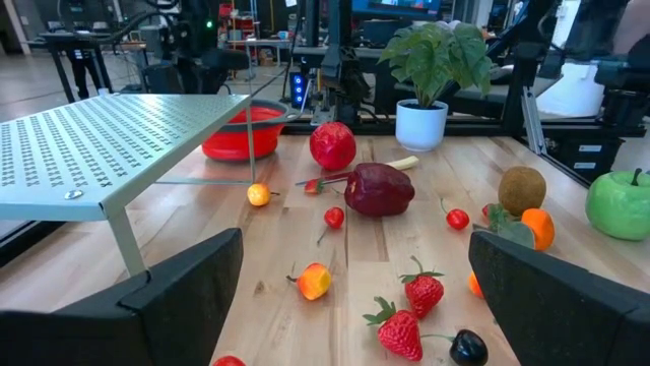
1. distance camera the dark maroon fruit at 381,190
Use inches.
16.4 in
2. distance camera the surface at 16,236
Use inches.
14.5 in
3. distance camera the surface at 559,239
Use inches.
15.4 in
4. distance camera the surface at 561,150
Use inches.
32.3 in
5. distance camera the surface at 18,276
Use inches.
13.3 in
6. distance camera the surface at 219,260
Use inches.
3.5 in
